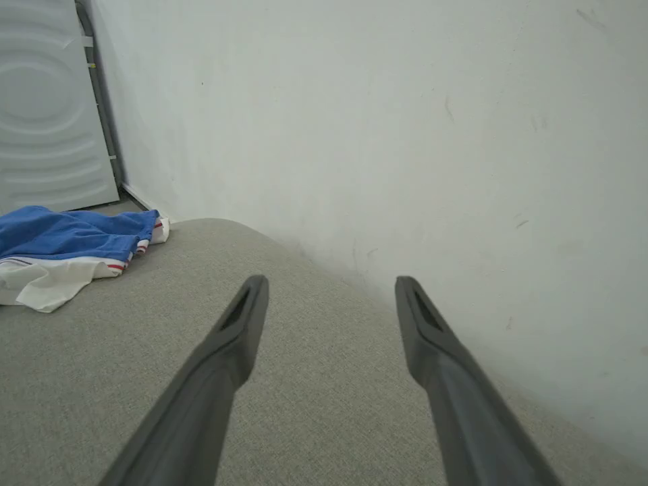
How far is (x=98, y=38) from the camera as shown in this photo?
1299mm

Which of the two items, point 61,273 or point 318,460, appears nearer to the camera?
point 318,460

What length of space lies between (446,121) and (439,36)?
0.089 meters

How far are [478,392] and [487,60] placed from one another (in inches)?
14.34

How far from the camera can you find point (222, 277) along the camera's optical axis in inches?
16.83

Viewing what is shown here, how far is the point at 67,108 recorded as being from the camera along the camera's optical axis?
4.180 ft

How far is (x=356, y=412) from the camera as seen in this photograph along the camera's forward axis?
265mm

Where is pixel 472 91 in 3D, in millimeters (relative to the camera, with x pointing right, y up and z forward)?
(158, 161, 349)

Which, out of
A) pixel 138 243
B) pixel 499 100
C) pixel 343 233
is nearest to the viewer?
pixel 499 100

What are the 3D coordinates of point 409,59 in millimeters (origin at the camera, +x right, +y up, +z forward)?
(101, 218, 391)

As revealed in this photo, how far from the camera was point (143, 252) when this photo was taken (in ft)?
1.553

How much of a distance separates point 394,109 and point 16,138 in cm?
147.2

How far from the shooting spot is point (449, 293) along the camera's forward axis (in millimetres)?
447

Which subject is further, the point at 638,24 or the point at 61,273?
the point at 61,273

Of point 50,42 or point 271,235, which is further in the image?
point 50,42

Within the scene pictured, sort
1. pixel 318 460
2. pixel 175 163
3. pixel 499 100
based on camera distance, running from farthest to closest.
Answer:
pixel 175 163 → pixel 499 100 → pixel 318 460

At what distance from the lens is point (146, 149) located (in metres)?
1.233

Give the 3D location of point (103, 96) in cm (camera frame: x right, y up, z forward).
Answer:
(-99.2, 65.7, 149.2)

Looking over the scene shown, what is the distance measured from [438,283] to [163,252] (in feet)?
1.272

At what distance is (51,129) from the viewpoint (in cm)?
127.0

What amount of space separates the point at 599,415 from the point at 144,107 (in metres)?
1.367

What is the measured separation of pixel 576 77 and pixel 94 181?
1694mm

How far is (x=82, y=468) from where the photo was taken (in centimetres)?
21.4
